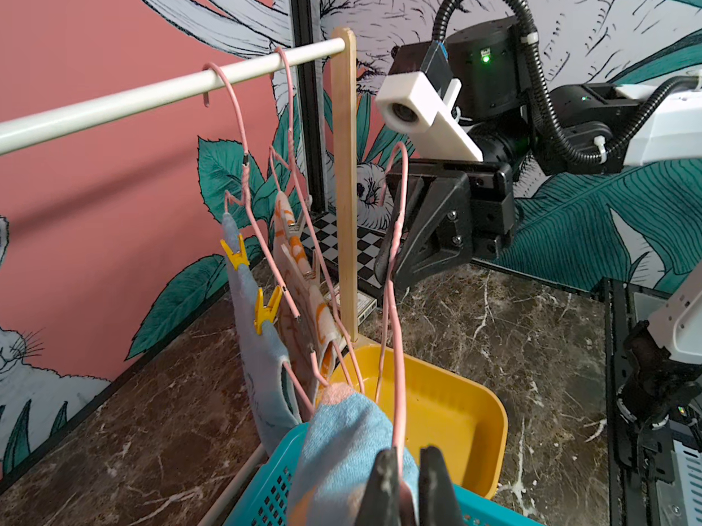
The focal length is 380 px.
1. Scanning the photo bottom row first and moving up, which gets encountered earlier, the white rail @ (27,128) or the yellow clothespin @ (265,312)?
The yellow clothespin.
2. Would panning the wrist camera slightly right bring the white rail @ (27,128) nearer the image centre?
No.
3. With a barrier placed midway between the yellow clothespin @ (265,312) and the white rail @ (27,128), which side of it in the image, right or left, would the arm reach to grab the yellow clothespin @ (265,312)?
Right.
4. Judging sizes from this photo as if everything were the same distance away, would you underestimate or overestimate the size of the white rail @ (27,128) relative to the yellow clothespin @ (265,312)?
Overestimate.
